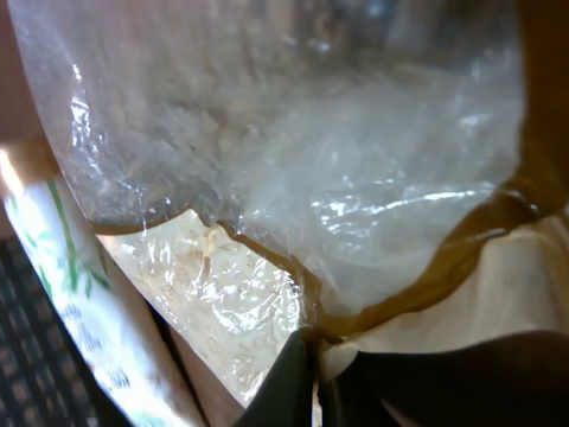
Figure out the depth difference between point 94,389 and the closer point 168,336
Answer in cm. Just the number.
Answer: 25.8
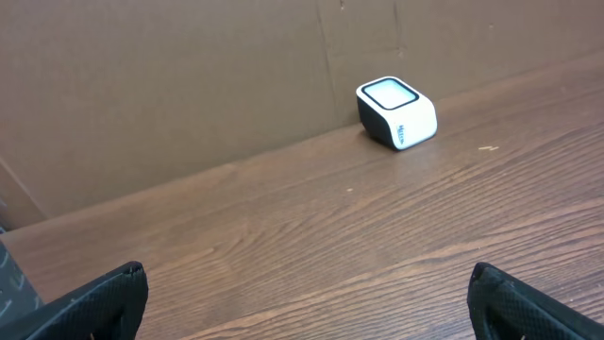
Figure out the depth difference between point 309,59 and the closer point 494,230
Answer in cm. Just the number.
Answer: 27.1
